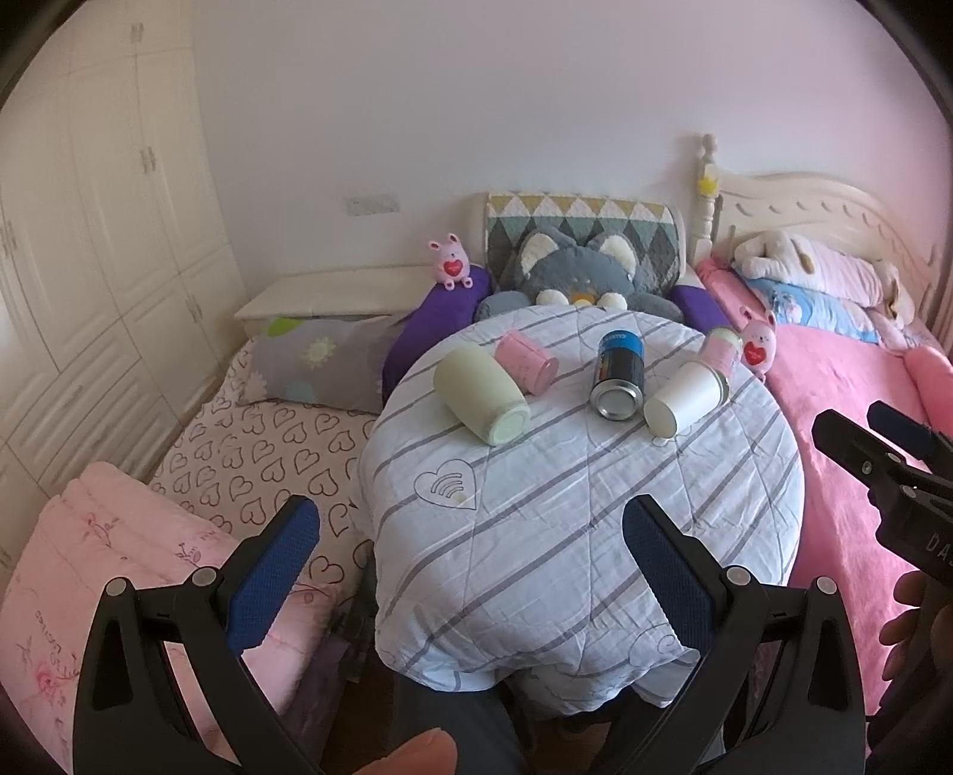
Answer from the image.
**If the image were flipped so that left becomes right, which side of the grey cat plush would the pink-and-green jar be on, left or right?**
left

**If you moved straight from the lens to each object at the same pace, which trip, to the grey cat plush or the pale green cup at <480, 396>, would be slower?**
the grey cat plush

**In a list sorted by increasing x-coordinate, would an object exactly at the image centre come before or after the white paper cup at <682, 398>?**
before

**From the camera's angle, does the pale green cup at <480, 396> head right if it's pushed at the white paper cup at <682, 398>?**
yes

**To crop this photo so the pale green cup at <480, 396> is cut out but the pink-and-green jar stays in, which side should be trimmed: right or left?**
left

